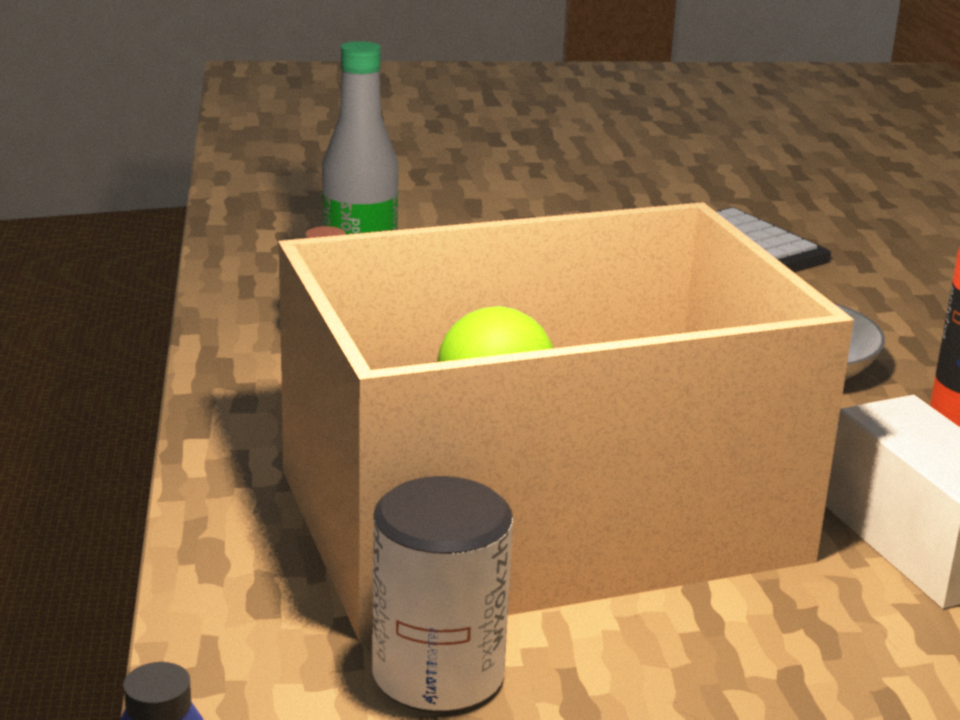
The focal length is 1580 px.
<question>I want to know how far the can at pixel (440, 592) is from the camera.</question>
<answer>82.1 cm</answer>
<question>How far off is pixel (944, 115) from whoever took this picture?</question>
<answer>188.6 cm</answer>
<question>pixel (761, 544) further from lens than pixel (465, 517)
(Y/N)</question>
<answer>Y</answer>
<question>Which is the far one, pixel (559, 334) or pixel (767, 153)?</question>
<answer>Pixel (767, 153)</answer>
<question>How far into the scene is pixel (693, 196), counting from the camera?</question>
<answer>160.4 cm</answer>
